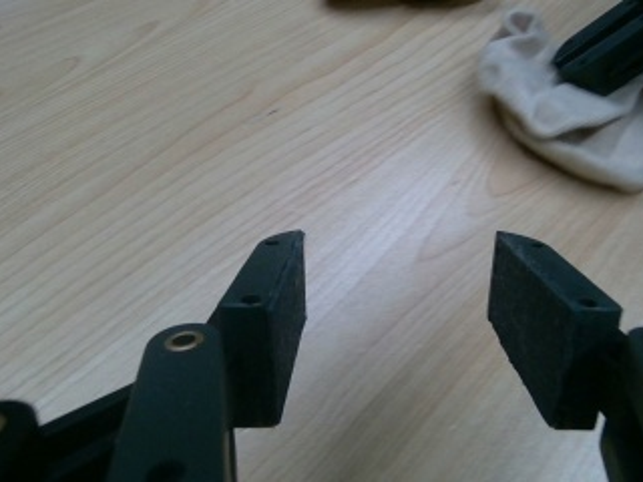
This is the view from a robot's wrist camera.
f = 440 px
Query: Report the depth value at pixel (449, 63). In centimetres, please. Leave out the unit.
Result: 23.5
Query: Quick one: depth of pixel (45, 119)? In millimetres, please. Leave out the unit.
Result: 226
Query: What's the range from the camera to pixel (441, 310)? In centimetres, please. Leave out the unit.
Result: 15.5
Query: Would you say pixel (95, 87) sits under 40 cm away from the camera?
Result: Yes.
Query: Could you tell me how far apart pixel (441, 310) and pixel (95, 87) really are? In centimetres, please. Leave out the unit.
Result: 21.0
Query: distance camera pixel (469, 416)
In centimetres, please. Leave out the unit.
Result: 13.4
